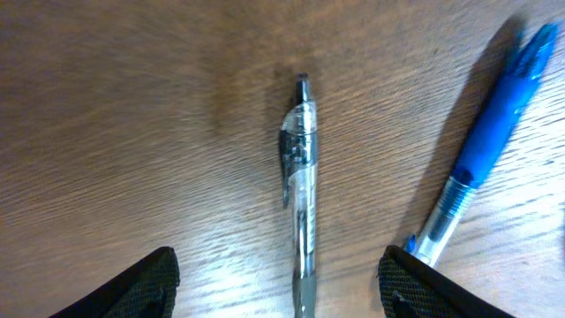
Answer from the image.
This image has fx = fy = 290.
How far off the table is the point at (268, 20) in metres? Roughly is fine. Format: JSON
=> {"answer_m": 0.00}
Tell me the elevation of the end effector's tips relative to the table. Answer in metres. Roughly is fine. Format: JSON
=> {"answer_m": 0.03}
